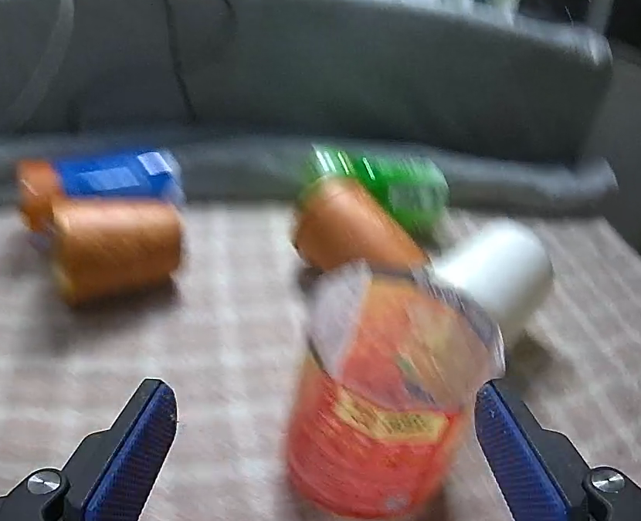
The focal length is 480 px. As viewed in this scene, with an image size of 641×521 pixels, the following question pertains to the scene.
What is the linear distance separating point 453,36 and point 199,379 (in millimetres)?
392

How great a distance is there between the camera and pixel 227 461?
0.226 metres

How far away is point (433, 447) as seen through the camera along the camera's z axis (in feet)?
0.548

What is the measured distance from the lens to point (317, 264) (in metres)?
0.343

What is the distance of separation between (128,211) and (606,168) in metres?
0.532

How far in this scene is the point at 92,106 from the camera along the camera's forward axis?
0.393 m

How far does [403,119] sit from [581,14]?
126.8 centimetres

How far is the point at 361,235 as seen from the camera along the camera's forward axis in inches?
12.42

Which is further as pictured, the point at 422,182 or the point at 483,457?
the point at 422,182

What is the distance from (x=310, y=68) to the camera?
16.58 inches

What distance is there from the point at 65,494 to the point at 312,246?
10.79 inches

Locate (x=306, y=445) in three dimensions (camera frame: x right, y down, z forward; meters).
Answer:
(-0.006, 0.077, 0.188)

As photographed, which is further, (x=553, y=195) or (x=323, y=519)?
(x=553, y=195)

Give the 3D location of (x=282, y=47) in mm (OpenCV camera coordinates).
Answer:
(-35, -194, 403)

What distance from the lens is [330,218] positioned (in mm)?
324

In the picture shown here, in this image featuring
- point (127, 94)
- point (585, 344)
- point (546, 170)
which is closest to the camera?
point (585, 344)

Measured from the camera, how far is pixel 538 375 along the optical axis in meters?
0.301

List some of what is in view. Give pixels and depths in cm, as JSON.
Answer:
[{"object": "green can", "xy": [390, 187], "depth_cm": 38.7}, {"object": "white cup", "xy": [498, 275], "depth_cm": 27.5}, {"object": "grey bolster", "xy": [243, 179], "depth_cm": 41.5}, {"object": "orange-red cup", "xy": [382, 403], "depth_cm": 15.5}]
